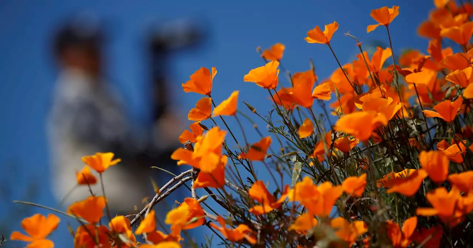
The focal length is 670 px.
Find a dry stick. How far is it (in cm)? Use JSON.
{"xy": [165, 193], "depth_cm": 75.4}
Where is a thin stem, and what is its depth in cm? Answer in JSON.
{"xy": [342, 68], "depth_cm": 83.1}
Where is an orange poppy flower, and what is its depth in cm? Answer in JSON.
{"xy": [203, 151], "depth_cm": 65.2}
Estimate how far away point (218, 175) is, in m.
0.674
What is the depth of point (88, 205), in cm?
66.0
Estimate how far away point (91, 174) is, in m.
0.712
